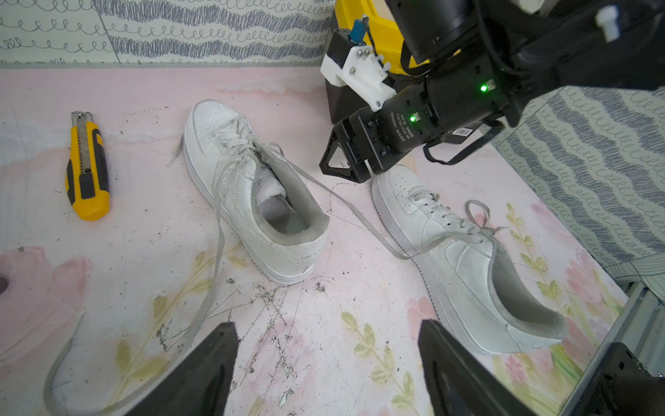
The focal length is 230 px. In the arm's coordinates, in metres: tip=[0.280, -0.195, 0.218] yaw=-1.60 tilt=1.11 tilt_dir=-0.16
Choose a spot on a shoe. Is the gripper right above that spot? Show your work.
Shoe: at (486, 306)
Going straight down, the gripper lands at: (283, 363)
Error right in the picture ≈ 0.214 m
Error up in the picture ≈ 0.049 m
Picture right, in the arm's axes = (cos(yaw), sin(yaw)) = (cos(-1.60), sin(-1.60)) = (-0.029, -1.000)
Picture up, in the arm's axes = (-sin(yaw), cos(yaw)) = (1.000, -0.029)
Move = error right * picture right + error up * picture up = 0.214 * (-0.029, -1.000) + 0.049 * (1.000, -0.029) = (0.043, -0.215) m
New position = tip + move = (0.280, -0.195) + (0.043, -0.215) = (0.323, -0.410) m
Distance to move = sqrt(0.043^2 + (-0.215)^2) = 0.219 m
Lined up (within 0.02 m)? 0.219 >= 0.02, so no
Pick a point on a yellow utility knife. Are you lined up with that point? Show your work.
Yellow utility knife: at (86, 182)
Going straight down, the gripper lands at: (283, 363)
Error right in the picture ≈ -0.246 m
Error up in the picture ≈ 0.159 m
Picture right, in the arm's axes = (cos(yaw), sin(yaw)) = (cos(-1.60), sin(-1.60)) = (-0.029, -1.000)
Picture up, in the arm's axes = (-sin(yaw), cos(yaw)) = (1.000, -0.029)
Move = error right * picture right + error up * picture up = -0.246 * (-0.029, -1.000) + 0.159 * (1.000, -0.029) = (0.166, 0.241) m
New position = tip + move = (0.280, -0.195) + (0.166, 0.241) = (0.446, 0.046) m
Distance to move = sqrt(0.166^2 + 0.241^2) = 0.293 m
Lined up (within 0.02 m)? 0.293 >= 0.02, so no
